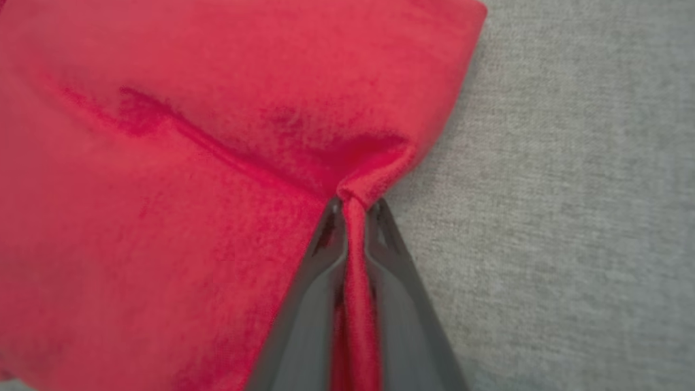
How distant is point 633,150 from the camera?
0.310 feet

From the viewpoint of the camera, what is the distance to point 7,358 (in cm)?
9.3

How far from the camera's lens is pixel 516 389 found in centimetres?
8.2

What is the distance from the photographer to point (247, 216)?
96 mm

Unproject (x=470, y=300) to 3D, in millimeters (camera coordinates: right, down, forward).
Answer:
(32, 28, 90)

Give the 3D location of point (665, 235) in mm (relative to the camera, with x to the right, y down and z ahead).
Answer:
(82, 10, 85)

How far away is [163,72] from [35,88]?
0.179 ft

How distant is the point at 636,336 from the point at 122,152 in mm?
145

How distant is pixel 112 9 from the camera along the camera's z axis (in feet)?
0.379

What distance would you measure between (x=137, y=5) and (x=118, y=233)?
81 mm

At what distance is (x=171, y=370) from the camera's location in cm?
8.5

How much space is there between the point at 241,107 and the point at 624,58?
0.122 m

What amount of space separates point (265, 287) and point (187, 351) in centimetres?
2.4

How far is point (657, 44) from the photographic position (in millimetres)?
106

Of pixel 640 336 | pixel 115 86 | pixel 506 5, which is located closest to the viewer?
pixel 640 336

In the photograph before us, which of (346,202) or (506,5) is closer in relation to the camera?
(346,202)

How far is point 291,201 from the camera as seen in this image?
0.324ft

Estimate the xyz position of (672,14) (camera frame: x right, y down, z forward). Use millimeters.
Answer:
(113, -63, 110)

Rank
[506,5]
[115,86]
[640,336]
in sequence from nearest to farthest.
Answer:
[640,336] → [115,86] → [506,5]

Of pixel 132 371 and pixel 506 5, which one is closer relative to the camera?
pixel 132 371

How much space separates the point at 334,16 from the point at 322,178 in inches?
1.88

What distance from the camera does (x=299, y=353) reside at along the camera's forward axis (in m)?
0.060
